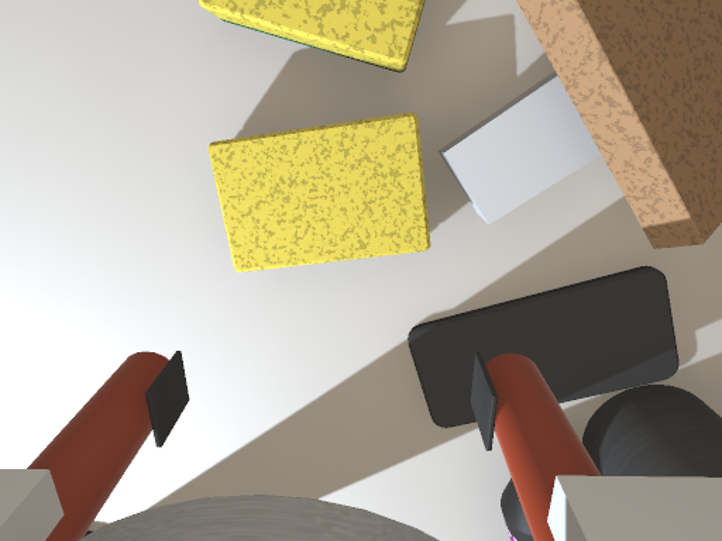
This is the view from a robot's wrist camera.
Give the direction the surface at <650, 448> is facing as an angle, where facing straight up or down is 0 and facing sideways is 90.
90°
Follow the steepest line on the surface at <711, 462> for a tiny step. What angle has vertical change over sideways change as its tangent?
90°
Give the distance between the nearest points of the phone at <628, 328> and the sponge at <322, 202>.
54 millimeters
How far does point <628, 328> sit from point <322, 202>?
203 millimeters
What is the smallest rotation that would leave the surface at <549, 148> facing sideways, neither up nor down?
90°
